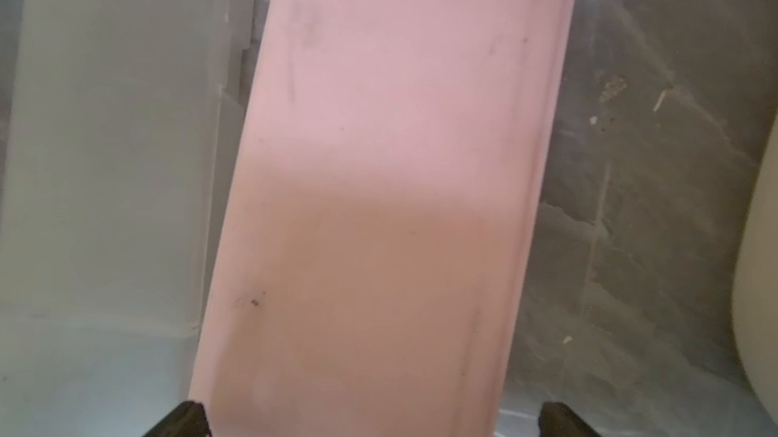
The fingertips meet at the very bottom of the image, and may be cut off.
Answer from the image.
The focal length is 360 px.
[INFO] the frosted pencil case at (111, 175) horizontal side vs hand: Left
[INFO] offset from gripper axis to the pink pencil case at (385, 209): 0.6 centimetres right, 4.4 centimetres up
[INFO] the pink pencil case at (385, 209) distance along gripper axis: 3.2 centimetres
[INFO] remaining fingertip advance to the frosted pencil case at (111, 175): 7.1 centimetres
